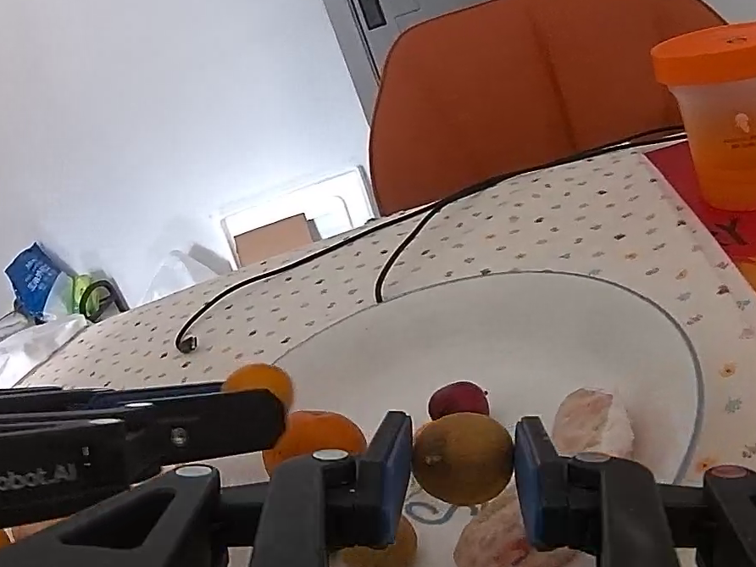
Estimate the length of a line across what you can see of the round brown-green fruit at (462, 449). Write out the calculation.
Actual size ≈ 2.0 cm
Edge pixels: (462, 413), (462, 505)
Size in the image = 505 - 413 = 92 px
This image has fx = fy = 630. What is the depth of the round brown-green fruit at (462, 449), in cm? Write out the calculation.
Distance = focal length * actual size / size in the image = 630 * 2.0 / 92 = 13.7 cm
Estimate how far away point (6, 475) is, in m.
0.09
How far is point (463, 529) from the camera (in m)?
0.20
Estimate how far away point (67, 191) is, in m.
1.77
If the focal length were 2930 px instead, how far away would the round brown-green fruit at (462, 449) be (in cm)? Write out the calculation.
Distance = focal length * actual size / size in the image = 2930 * 2.0 / 92 = 63.7 cm
